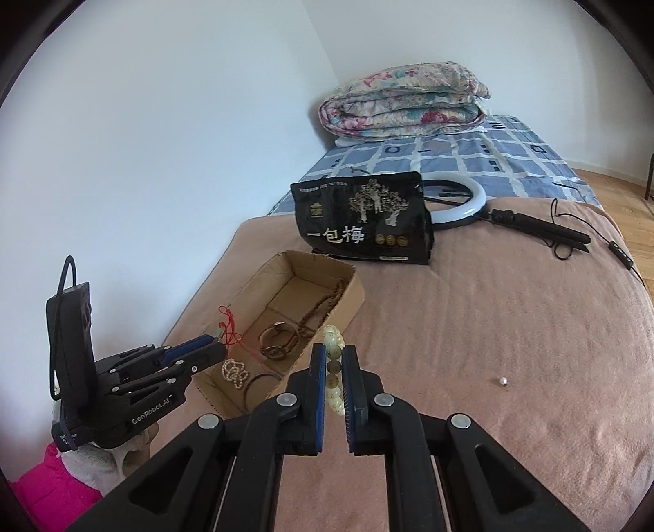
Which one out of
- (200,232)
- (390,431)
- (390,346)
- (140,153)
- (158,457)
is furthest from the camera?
(200,232)

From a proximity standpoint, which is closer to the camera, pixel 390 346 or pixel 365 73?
pixel 390 346

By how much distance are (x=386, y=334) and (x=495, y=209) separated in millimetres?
325

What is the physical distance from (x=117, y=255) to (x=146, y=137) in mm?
280

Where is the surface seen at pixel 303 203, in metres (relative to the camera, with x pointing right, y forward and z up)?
(-0.045, 0.438, 0.146)

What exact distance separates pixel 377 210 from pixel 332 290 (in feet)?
0.488

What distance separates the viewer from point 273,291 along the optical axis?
1.458 feet

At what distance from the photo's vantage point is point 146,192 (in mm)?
429

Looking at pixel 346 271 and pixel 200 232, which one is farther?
pixel 200 232

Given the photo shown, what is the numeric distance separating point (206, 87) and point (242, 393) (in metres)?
0.780

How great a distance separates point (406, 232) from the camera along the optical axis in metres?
0.363

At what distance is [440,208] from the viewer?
0.457 metres

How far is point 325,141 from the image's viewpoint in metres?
1.092

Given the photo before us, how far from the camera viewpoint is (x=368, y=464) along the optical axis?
0.717 ft

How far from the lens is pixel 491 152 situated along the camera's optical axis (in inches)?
24.94

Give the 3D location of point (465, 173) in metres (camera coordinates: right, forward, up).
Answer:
(0.383, 0.580, 0.309)

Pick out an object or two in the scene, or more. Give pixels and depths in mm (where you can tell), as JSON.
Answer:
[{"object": "pink blanket", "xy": [511, 327], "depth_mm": 260}, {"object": "pale green bead bracelet", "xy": [333, 342]}]

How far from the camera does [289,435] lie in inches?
2.64
